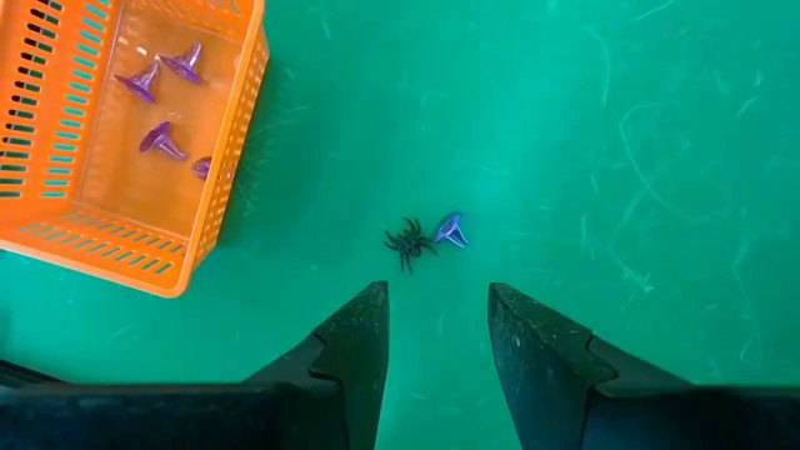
Laterally, the black spider at (406, 240) lies away from the gripper tips by 0.9 cm left.
Along the tool axis, the purple hat at (451, 230) sits beyond the tool tip by 13.6 cm.
To line up with the purple hat at (451, 230), the gripper must shift right.
